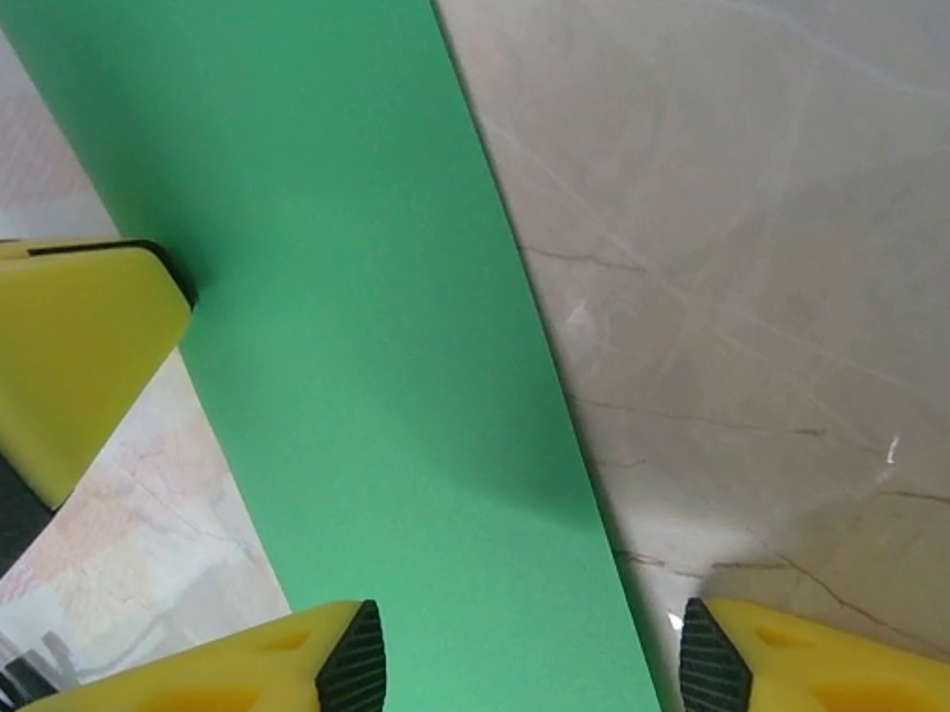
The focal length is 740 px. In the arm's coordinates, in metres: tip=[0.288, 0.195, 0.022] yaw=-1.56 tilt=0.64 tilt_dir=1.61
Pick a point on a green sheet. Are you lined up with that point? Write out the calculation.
Green sheet: pixel (242, 72)
Spot straight below the gripper: (587, 577)
Error right in the image ≈ -0.058 m
Error up in the image ≈ 0.064 m
Image right, in the arm's axes = (cos(yaw), sin(yaw)) = (cos(-1.56), sin(-1.56)) = (0.011, -1.000)
Image up, in the arm's axes = (-sin(yaw), cos(yaw)) = (1.000, 0.011)
Move = error right × image right + error up × image up = -0.058 × (0.011, -1.000) + 0.064 × (1.000, 0.011) = (0.063, 0.059) m
Goal = tip + move = (0.288, 0.195) + (0.063, 0.059) = (0.351, 0.254) m
Distance to move = √(0.063² + 0.059²) = 0.086 m
Lined up (within 0.02 m)? 0.086 ≥ 0.02, so no
